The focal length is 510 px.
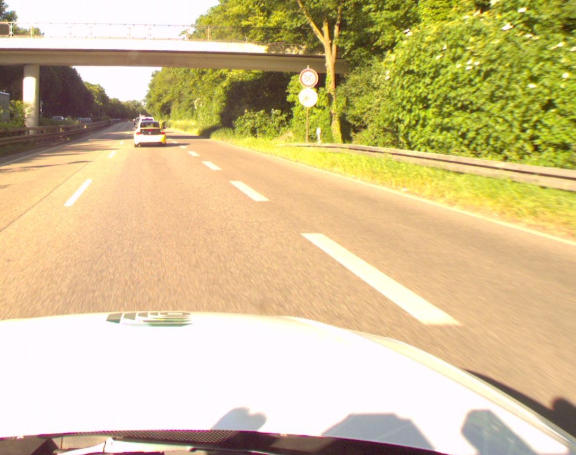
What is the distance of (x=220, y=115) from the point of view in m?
44.4

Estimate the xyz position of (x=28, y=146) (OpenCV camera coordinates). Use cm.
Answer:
(-1365, -388, 2489)

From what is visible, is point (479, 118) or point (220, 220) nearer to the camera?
point (220, 220)

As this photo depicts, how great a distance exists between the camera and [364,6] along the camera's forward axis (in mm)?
21508

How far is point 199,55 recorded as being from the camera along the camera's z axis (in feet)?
101

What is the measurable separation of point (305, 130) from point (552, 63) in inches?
630

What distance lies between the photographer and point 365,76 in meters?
23.0

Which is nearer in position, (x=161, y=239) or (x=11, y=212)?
(x=161, y=239)

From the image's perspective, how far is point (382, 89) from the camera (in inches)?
774

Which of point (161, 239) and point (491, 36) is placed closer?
point (161, 239)

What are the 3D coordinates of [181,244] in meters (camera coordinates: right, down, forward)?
(-1.35, 0.24, 6.55)

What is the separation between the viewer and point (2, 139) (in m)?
20.0

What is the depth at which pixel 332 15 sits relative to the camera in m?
24.6

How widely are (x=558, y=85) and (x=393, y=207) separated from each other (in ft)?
18.4

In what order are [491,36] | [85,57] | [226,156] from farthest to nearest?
[85,57] > [226,156] > [491,36]

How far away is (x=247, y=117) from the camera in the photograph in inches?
1503

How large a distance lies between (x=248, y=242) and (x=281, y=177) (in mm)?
7518

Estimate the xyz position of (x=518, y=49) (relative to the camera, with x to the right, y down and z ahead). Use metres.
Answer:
(5.07, -4.08, 13.06)

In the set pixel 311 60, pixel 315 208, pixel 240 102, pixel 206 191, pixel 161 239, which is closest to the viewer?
pixel 161 239

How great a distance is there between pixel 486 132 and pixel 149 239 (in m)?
9.39

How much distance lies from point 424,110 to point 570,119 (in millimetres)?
3819

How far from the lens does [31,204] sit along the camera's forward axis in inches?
342

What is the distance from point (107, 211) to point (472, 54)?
9.83m
